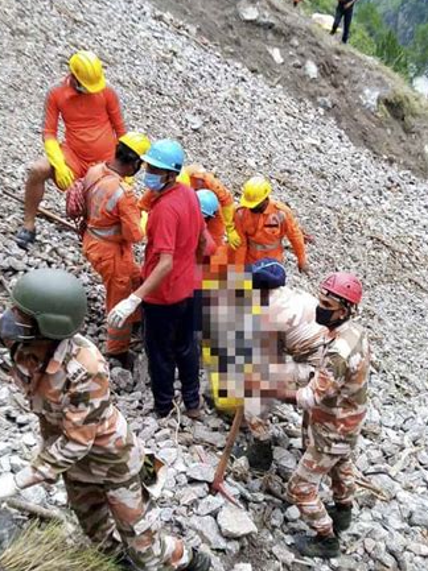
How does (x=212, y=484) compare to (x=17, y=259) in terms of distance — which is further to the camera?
(x=17, y=259)

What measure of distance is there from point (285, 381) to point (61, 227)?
3.10 m

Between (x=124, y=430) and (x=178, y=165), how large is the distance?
188 centimetres

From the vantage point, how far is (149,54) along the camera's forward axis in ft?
36.9

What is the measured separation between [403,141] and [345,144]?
1973mm

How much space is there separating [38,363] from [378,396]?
183 inches

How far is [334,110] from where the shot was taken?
13268mm

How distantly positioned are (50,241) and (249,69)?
850cm

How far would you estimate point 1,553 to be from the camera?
2.89 meters

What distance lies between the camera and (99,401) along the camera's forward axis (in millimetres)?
2664

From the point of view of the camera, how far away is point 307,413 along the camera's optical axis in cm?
407

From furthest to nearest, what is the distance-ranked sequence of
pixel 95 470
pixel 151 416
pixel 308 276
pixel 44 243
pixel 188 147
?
pixel 188 147
pixel 308 276
pixel 44 243
pixel 151 416
pixel 95 470

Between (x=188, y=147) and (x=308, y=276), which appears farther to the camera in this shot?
(x=188, y=147)

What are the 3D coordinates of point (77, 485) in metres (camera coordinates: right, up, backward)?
(-0.69, -1.02, -3.03)

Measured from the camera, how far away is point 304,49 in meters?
13.9

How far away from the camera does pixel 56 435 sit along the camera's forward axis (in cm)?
289

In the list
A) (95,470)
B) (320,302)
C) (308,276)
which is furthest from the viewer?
(308,276)

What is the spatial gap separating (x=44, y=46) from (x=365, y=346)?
7.80 meters

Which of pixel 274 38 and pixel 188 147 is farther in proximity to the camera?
pixel 274 38

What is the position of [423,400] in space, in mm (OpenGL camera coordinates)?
(2417, -1328, -6831)

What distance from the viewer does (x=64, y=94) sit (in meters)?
5.16

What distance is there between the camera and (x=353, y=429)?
381 cm

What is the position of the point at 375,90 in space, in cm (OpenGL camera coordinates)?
(371, 447, -1392)
